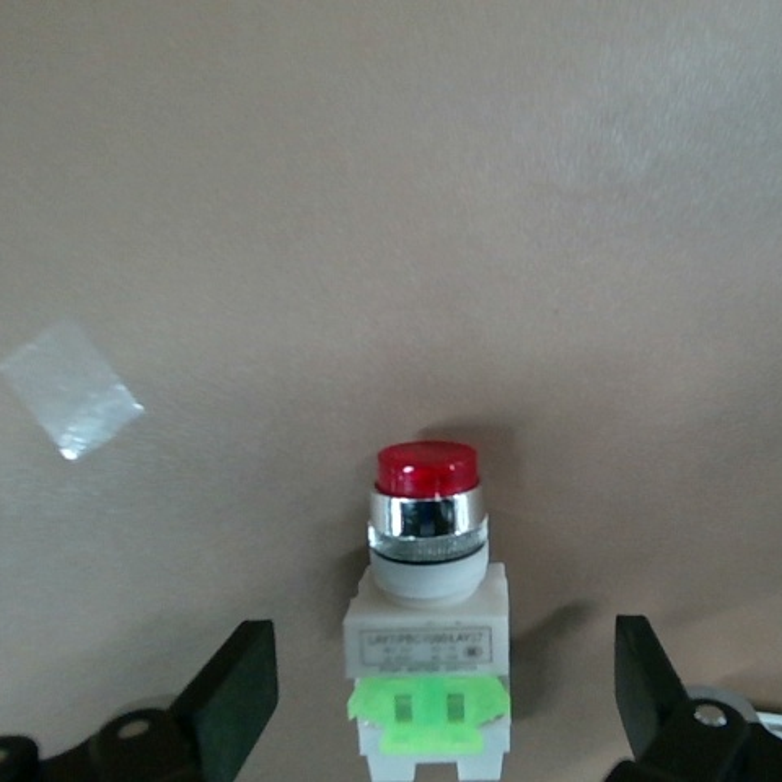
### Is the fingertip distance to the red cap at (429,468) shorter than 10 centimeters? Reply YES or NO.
YES

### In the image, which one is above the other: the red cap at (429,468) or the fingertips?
the red cap at (429,468)

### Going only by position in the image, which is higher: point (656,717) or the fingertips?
the fingertips

